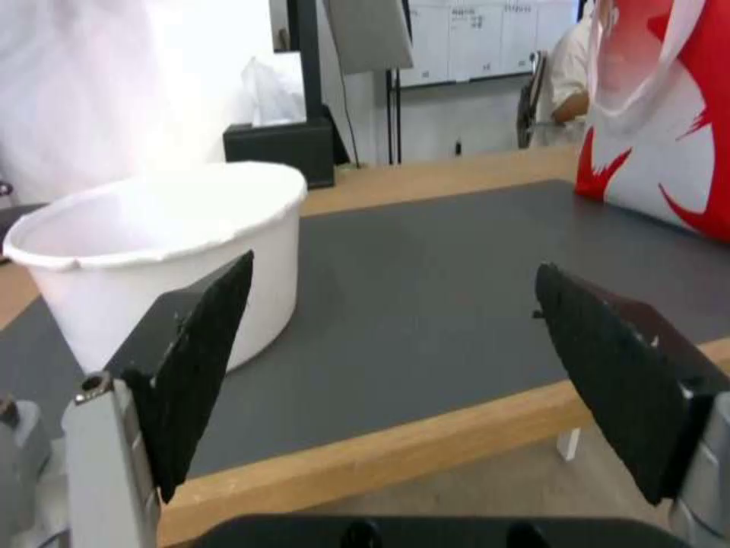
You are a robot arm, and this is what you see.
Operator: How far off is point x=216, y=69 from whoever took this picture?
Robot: 73.7 cm
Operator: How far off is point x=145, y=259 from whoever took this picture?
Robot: 22.4 cm
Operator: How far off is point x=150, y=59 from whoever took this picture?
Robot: 70.8 cm
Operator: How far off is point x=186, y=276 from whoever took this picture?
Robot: 24.2 cm
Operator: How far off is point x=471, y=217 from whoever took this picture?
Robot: 54.2 cm
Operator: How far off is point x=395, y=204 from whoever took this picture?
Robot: 61.2 cm
